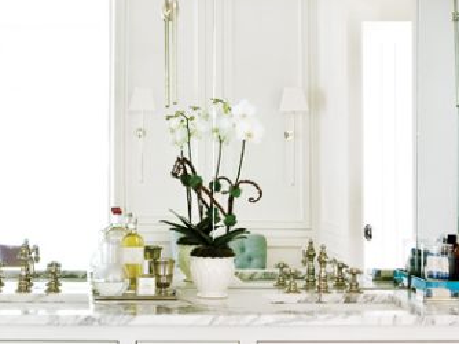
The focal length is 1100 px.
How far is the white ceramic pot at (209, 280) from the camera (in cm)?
327.0
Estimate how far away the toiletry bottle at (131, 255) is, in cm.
332.4
